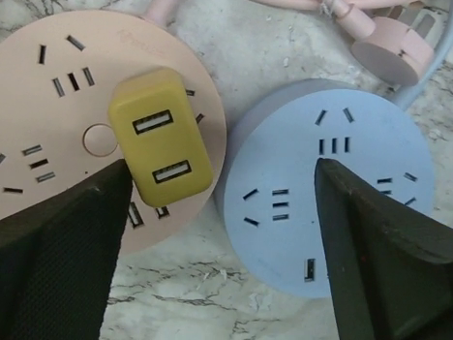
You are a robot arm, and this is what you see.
**Of the two sideways gaps around the round pink socket hub seen at <34, 119>, is the gap to the left border the larger one?
A) no B) yes**
A

**If the robot visits the round blue socket hub seen at <289, 169> first and then the round pink socket hub seen at <34, 119>, which way does it travel between them, left or right?
A) right B) left**
B

**A point one quarter of the way from the yellow plug toward the round blue socket hub seen at <289, 169> lies on which side of the yellow plug, left or right?
A) right B) left**
A

